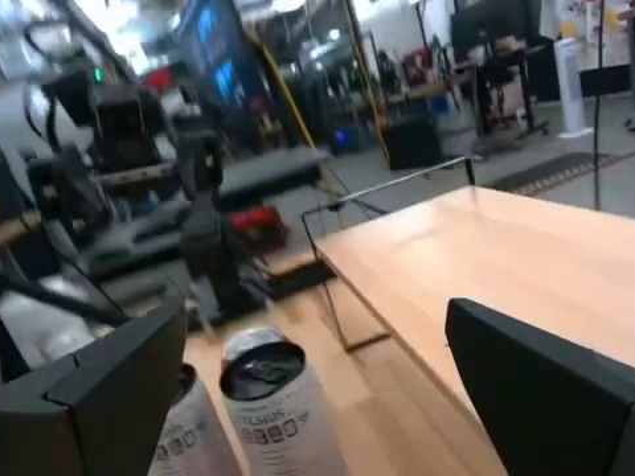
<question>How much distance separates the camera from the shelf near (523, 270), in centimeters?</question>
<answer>29.9 centimeters</answer>
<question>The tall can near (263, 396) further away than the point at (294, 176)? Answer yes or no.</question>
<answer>no</answer>
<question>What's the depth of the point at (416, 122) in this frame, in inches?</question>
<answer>173.9 inches</answer>
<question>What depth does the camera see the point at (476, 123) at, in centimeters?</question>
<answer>440.1 centimeters</answer>
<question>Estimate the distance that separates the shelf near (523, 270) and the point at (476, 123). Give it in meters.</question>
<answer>4.494 meters</answer>
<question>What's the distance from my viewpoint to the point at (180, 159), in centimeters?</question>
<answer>42.3 centimeters</answer>
